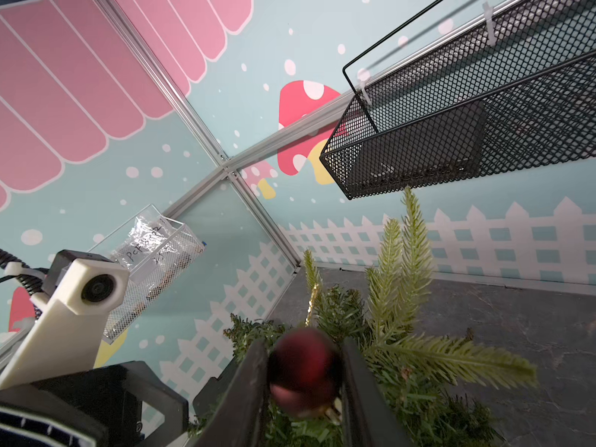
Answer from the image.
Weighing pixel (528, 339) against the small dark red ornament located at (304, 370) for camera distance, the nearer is the small dark red ornament located at (304, 370).
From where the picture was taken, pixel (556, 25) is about 24.4 cm away.
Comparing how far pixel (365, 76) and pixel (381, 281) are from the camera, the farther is pixel (365, 76).
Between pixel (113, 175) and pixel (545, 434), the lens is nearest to pixel (545, 434).
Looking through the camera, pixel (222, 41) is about 55.4 cm away.
